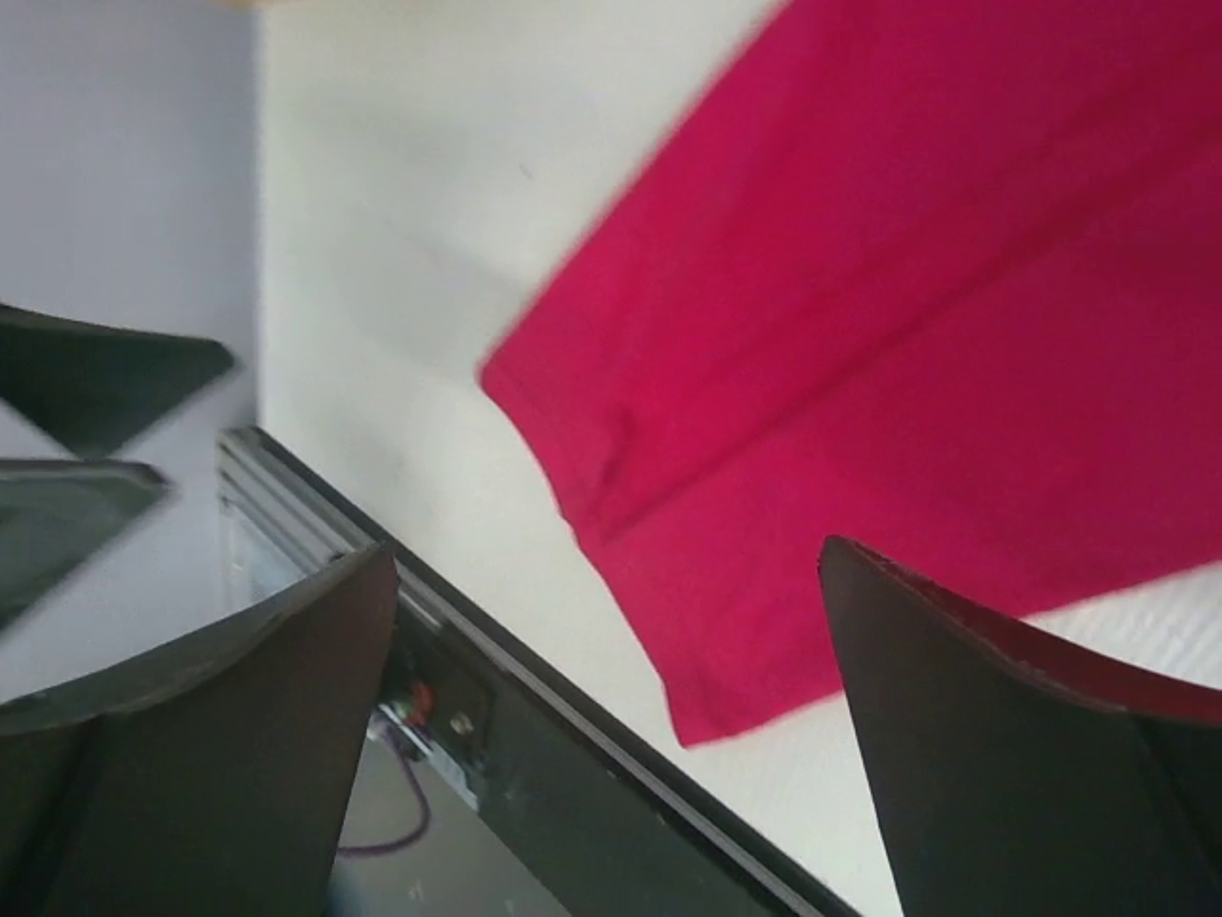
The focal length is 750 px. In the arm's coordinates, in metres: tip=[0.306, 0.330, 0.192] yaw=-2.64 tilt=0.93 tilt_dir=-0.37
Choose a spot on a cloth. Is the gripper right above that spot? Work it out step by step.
Cloth: pixel (898, 306)
Where the gripper would land: (918, 436)
Gap right in the image ≈ -0.011 m
Gap up in the image ≈ 0.047 m
Image right, in the arm's axes = (cos(yaw), sin(yaw)) = (cos(-2.64), sin(-2.64)) = (-0.877, -0.481)
Image up, in the arm's axes = (-sin(yaw), cos(yaw)) = (0.481, -0.877)
Move = gap right * image right + gap up * image up = -0.011 * (-0.877, -0.481) + 0.047 * (0.481, -0.877) = (0.032, -0.036) m
Goal = tip + move = (0.306, 0.330) + (0.032, -0.036) = (0.338, 0.294) m
Distance to move = sqrt(0.032^2 + (-0.036)^2) = 0.048 m
Lined up (within 0.02 m)? 0.048 >= 0.02, so no
